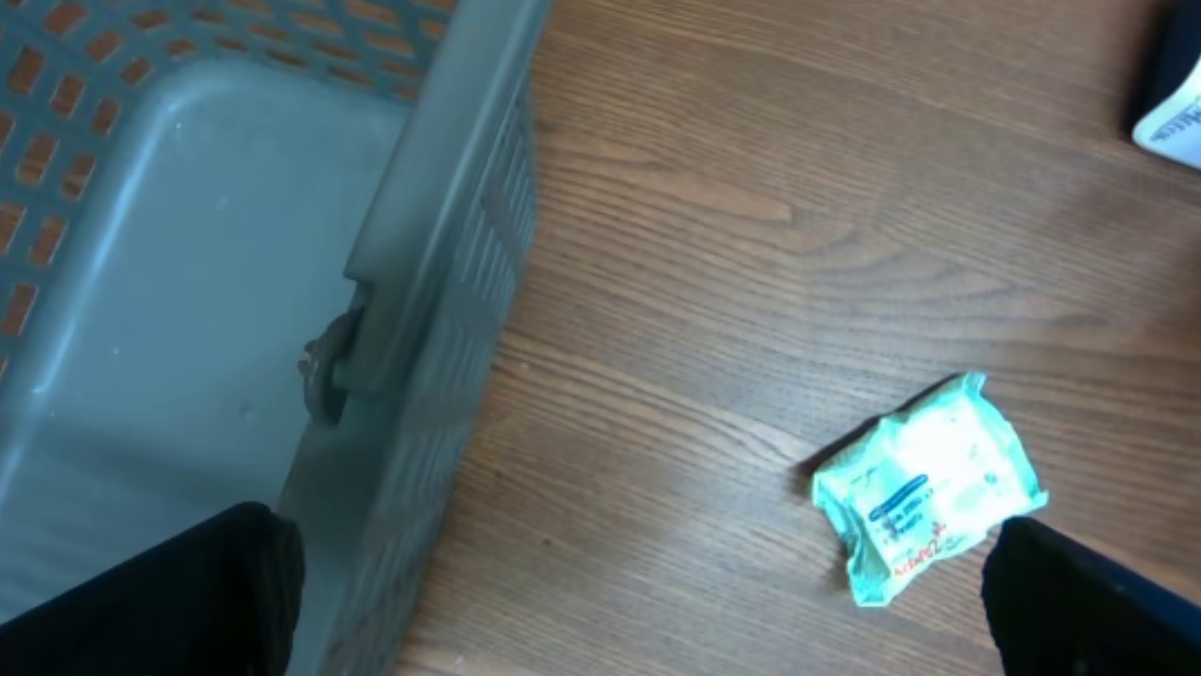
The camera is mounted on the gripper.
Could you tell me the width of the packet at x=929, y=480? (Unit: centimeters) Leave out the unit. 10.3
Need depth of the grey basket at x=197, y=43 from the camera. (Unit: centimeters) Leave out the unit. 38.6
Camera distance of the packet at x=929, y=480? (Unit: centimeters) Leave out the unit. 36.7
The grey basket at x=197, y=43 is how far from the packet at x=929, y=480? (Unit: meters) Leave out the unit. 0.446
